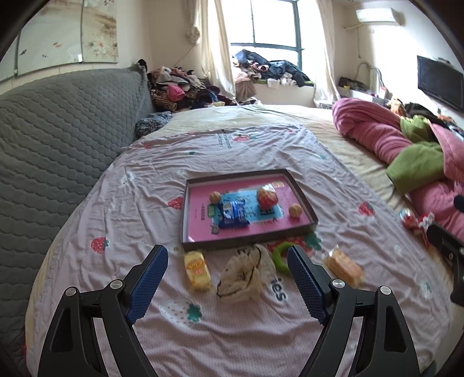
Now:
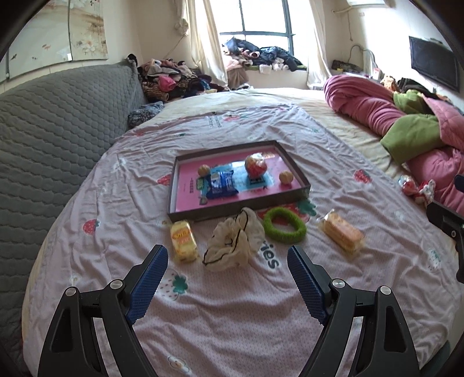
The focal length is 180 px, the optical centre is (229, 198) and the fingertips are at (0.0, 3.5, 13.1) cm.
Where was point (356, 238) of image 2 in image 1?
[356, 275]
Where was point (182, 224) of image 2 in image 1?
[196, 254]
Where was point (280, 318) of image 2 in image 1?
[285, 345]
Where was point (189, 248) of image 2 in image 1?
[203, 279]
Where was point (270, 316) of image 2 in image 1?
[276, 343]
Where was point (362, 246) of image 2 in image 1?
[360, 281]
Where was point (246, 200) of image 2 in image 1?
[258, 234]
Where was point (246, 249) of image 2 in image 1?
[258, 285]
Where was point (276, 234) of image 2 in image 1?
[284, 269]
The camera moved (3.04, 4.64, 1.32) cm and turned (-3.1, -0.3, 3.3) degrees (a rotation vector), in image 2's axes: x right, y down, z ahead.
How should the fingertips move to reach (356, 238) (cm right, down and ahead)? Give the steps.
Match in image 1: (356, 275)
Lens distortion: too large to triangulate
Depth by eye ≈ 23.4 cm
Right of the camera ≈ 20.9 cm
Down from the camera ≈ 6.5 cm
From the fingertips = (right, down, depth) - fingertips = (20.9, 6.5, 23.4) - (0.0, 3.5, 13.1) = (20.9, 3.0, 10.3) cm
Would the fingertips close on that exact spot? no
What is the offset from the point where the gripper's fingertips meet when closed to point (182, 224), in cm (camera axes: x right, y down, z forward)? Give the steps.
Match in image 1: (196, 254)
Lens distortion: too large to triangulate
Depth by eye ≈ 32.4 cm
Right of the camera = (x - centre x) * depth / focal length = (182 - 229) * 32.4 / 180 = -8.5 cm
Down from the camera = (y - centre y) * depth / focal length = (224 - 198) * 32.4 / 180 = 4.7 cm
From the fingertips = (right, down, depth) - fingertips = (-8.5, 4.7, 32.4) - (0.0, 3.5, 13.1) = (-8.5, 1.2, 19.3) cm
Would the fingertips close on that exact spot? no
